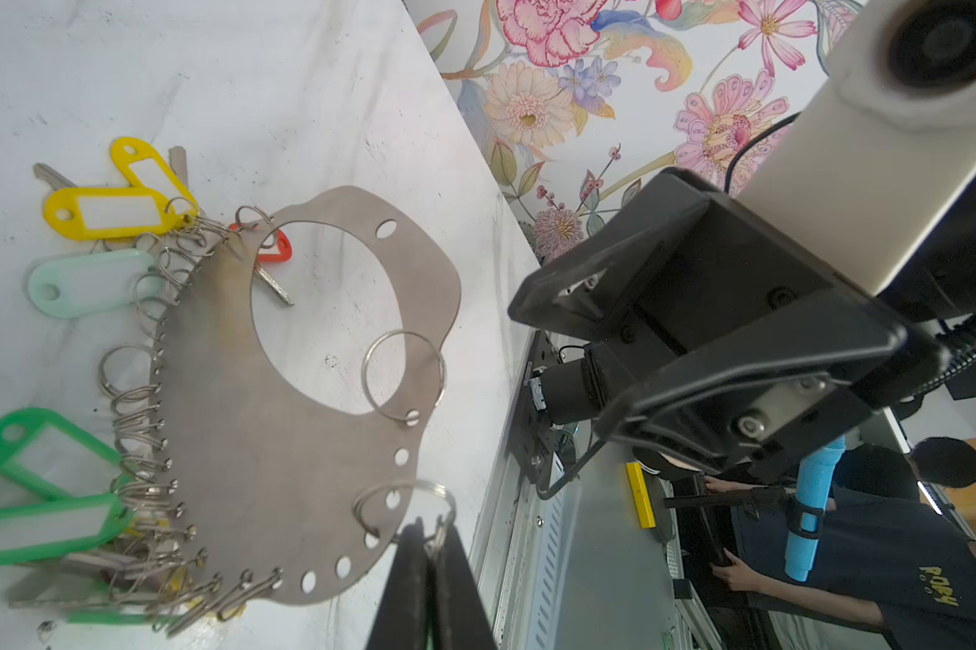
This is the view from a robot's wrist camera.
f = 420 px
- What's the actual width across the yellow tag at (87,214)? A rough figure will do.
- 1 inch
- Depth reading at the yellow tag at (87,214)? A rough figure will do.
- 7 inches
